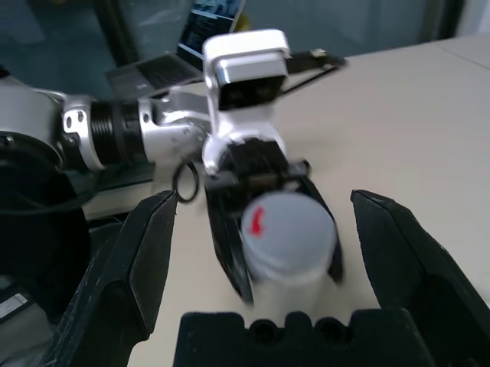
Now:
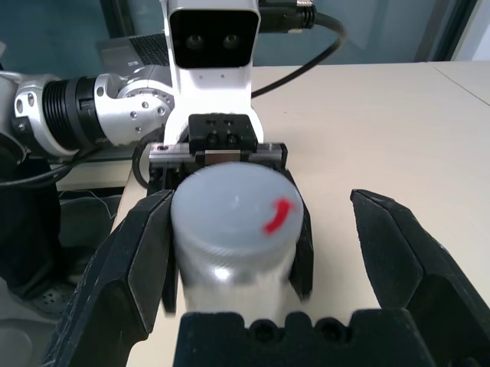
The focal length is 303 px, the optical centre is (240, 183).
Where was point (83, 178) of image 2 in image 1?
[106, 205]
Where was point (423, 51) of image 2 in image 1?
[425, 33]
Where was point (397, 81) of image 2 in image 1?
[408, 64]
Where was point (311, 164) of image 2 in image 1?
[339, 153]
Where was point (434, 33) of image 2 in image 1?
[433, 14]
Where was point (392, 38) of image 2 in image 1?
[391, 26]
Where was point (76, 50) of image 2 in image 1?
[87, 84]
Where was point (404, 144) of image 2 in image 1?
[428, 122]
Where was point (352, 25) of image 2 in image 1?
[349, 19]
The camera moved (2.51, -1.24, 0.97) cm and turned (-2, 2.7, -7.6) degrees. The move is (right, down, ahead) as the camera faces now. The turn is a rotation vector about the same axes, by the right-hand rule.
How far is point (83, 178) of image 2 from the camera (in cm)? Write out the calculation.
Match in image 1: (106, 205)
Lens distortion: small
With the camera's turn undone = (106, 205) rotated by (2, -2.7, 7.6) degrees = (88, 176)
Shift in x = 88 - 83 = 5 px, too small to triangulate
Depth ~ 158.7 cm
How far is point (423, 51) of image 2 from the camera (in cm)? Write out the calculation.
Match in image 1: (425, 33)
Lens distortion: small
With the camera's turn undone = (425, 33) rotated by (2, -2.7, 7.6) degrees = (427, 49)
Shift in x = 427 - 423 = 4 px, too small to triangulate
Depth ~ 152.8 cm
